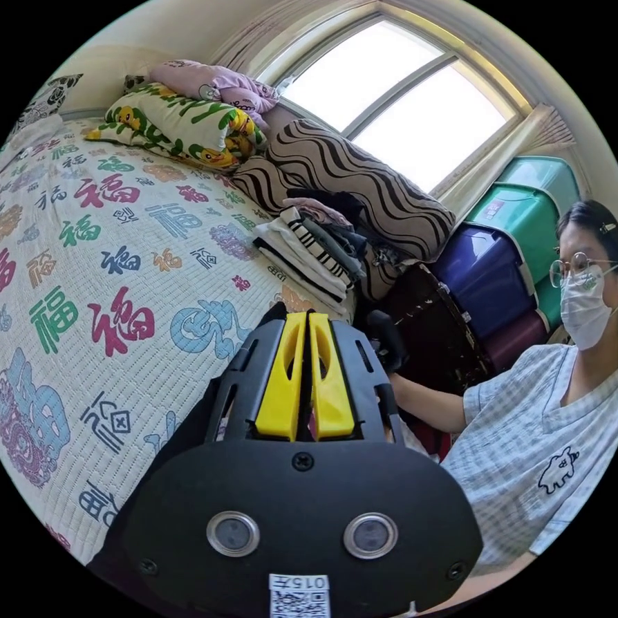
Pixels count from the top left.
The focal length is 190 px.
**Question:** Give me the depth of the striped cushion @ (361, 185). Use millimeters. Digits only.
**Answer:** 849

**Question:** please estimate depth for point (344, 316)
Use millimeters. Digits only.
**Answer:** 806

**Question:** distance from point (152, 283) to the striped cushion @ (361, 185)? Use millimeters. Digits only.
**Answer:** 979

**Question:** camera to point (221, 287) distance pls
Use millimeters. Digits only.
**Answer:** 452

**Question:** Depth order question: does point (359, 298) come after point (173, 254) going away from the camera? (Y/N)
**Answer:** Y

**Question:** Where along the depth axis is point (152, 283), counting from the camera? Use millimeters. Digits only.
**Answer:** 324

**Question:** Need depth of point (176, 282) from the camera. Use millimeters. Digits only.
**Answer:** 368

